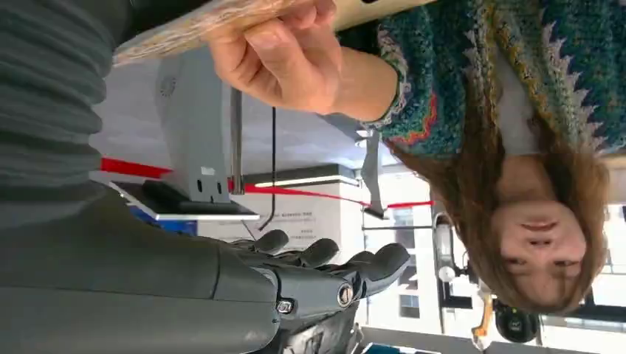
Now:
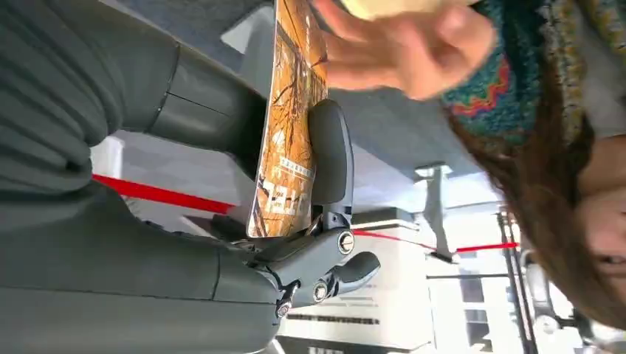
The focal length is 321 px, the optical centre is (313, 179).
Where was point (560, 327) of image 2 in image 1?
[457, 275]
